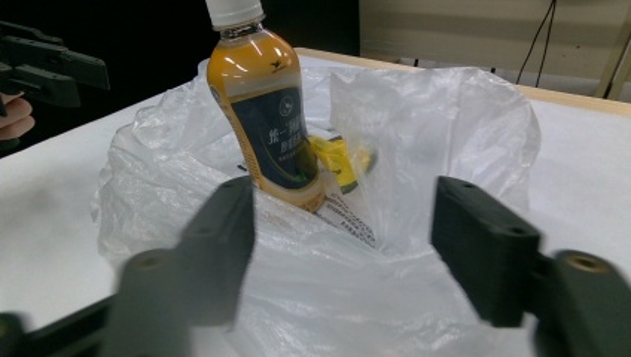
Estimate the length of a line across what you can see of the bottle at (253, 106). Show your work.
Real size: about 4.9 cm
Opposite edges: (224, 112), (301, 97)
Size in pixels = sqrt((301 - 224)^2 + (112 - 97)^2) = 78 px
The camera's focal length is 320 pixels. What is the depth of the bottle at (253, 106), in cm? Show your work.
Depth = focal length * real size / size in pixels = 320 * 4.9 / 78 = 20.1 cm
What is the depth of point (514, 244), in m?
0.066
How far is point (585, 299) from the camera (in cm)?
5.4
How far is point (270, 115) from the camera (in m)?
0.199
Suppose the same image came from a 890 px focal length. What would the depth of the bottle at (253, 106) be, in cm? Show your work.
Depth = focal length * real size / size in pixels = 890 * 4.9 / 78 = 55.9 cm
